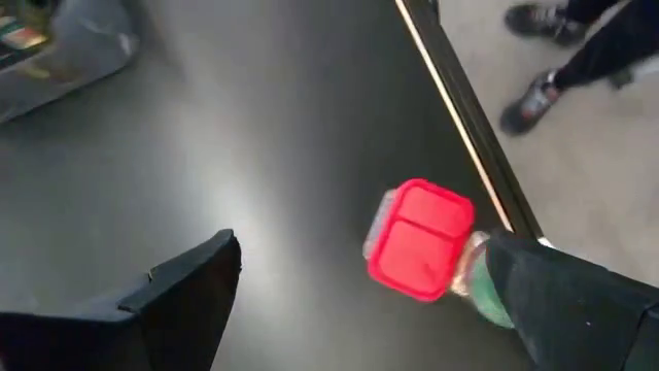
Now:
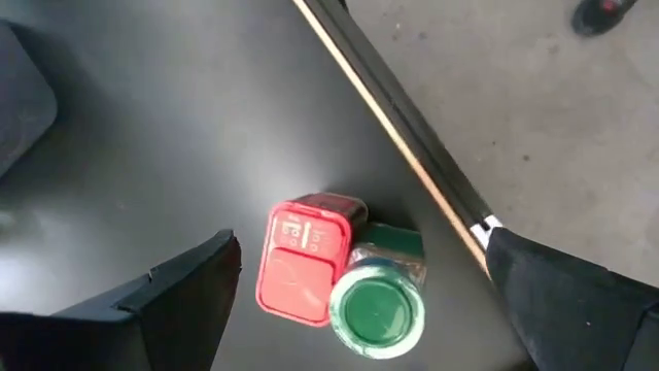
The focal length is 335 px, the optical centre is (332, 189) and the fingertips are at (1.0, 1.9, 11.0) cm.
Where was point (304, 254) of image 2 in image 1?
[425, 228]
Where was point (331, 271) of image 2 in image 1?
[448, 247]
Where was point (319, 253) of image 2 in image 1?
[440, 228]
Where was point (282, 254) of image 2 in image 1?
[405, 226]
